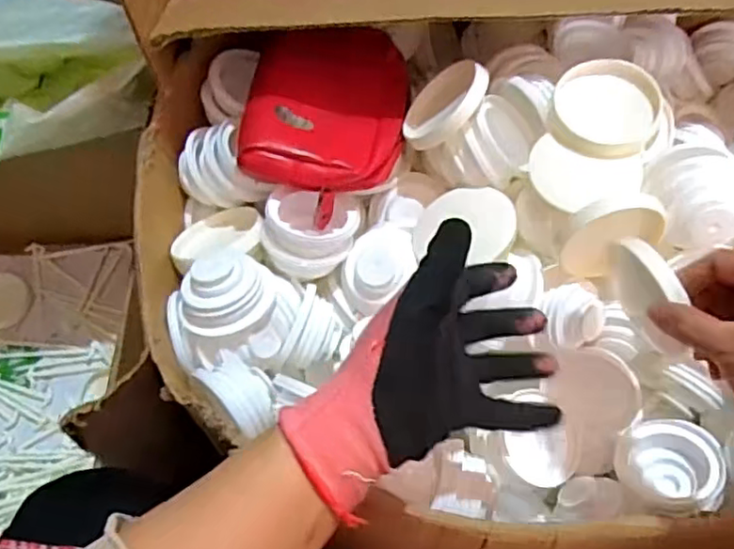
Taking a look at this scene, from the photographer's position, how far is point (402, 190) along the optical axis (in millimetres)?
551

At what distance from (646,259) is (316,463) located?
231 mm

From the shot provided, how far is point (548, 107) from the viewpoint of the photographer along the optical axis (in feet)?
1.62

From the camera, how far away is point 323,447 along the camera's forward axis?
0.31 metres

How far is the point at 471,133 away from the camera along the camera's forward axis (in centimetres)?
49.1

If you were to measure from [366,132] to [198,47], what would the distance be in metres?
0.18

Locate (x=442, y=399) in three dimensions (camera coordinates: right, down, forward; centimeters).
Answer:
(4.1, 6.9, 34.7)

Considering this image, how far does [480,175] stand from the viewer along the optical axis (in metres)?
0.51

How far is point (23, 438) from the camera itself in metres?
0.79

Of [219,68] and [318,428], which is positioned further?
[219,68]

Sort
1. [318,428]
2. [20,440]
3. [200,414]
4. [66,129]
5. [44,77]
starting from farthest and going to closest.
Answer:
[44,77] > [20,440] > [66,129] > [200,414] > [318,428]

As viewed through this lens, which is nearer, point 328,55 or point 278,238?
point 278,238

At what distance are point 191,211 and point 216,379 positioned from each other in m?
0.19

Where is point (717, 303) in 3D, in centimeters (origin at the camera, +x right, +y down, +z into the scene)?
(20.1, 1.6, 36.5)

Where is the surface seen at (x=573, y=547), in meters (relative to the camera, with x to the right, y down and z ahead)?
(0.127, 0.168, 0.392)

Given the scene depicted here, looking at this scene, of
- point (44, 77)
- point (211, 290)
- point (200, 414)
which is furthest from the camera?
point (44, 77)

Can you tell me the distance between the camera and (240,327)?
0.47 metres

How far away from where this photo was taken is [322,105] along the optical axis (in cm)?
53.6

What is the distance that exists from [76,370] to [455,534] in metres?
0.61

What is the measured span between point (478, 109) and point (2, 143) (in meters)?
0.47

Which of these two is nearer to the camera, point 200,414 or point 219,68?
point 200,414

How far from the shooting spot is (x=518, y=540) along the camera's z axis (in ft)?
1.29

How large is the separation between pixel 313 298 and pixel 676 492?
319mm
